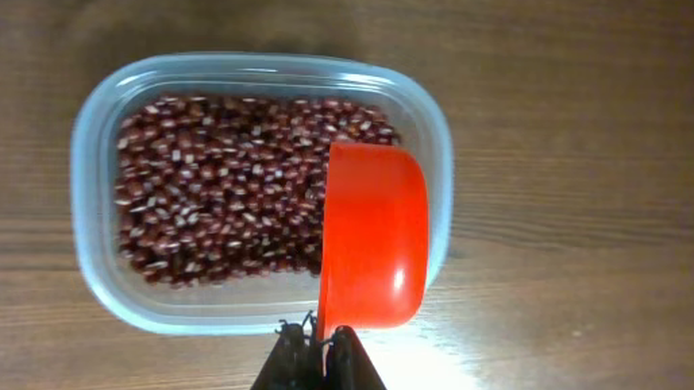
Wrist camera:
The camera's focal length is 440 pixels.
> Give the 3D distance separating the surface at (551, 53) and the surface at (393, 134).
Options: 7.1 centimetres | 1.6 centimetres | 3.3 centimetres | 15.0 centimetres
15.0 centimetres
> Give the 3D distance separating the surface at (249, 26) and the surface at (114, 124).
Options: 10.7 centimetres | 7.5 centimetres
10.7 centimetres
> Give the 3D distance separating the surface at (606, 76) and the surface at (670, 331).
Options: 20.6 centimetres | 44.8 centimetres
20.6 centimetres
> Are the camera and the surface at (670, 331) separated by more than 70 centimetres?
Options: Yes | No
No
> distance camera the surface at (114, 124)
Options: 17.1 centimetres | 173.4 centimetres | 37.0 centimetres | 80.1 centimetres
17.1 centimetres
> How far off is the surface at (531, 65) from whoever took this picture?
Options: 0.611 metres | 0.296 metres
0.296 metres
